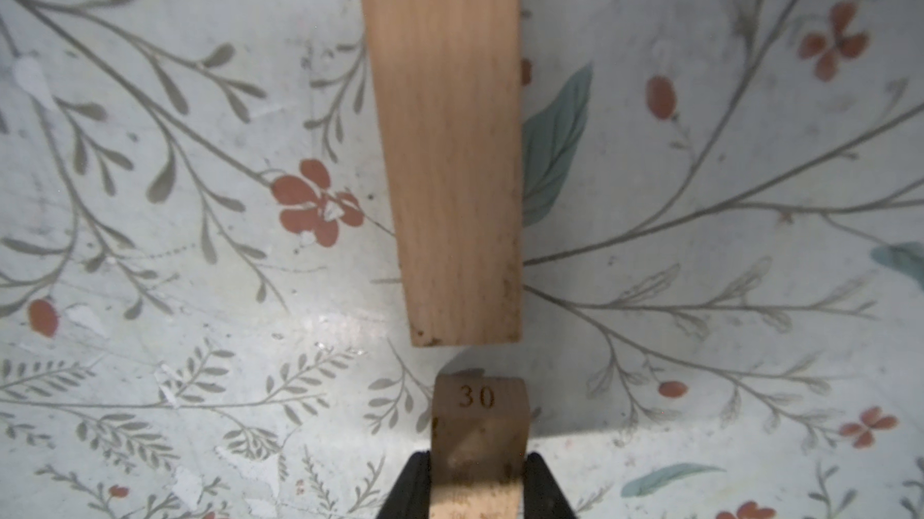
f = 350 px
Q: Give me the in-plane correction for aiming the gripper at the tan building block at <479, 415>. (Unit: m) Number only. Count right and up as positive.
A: (-0.001, 0.023)
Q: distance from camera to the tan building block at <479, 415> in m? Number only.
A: 0.082
